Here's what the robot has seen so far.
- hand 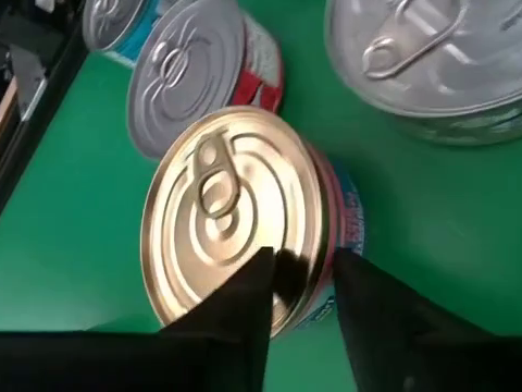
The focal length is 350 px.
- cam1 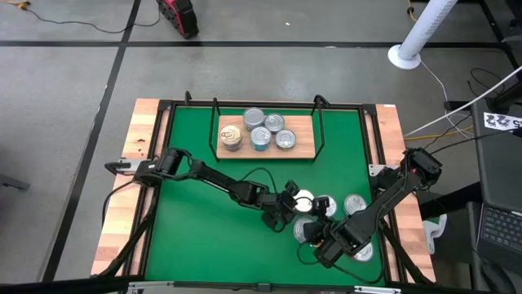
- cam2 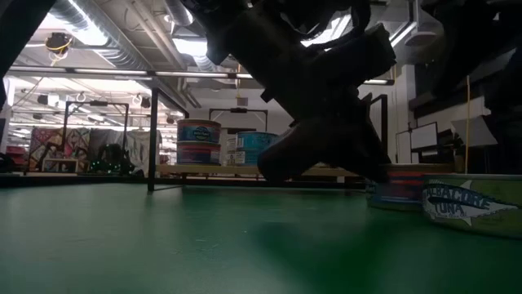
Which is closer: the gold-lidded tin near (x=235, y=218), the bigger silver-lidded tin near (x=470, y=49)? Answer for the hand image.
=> the bigger silver-lidded tin
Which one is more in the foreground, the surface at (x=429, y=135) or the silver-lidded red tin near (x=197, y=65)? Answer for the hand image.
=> the surface at (x=429, y=135)
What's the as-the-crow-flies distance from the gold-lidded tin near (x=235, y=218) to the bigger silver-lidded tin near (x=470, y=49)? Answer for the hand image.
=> 3 inches
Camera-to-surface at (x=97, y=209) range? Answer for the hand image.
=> 10 inches
